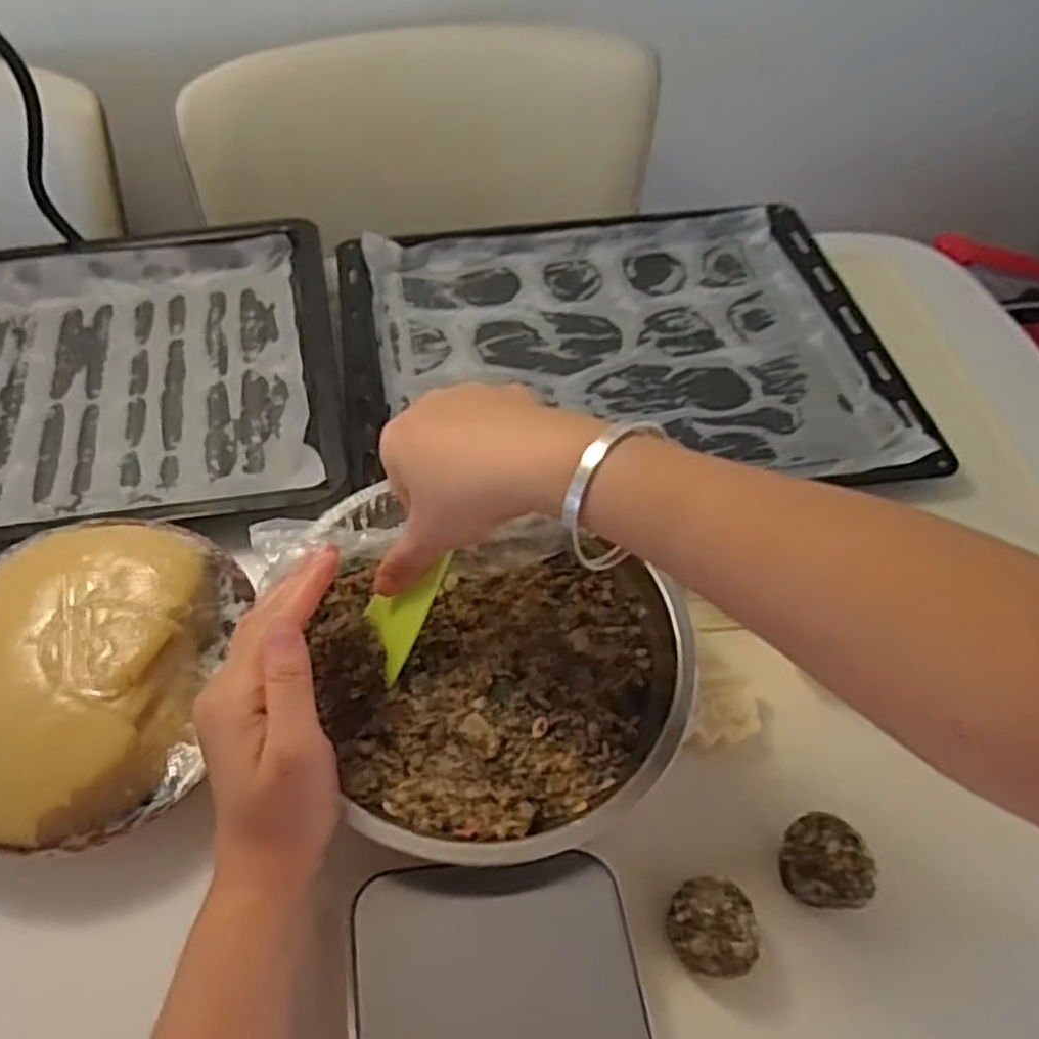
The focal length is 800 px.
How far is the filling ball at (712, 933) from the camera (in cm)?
37.2
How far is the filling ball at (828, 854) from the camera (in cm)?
38.7
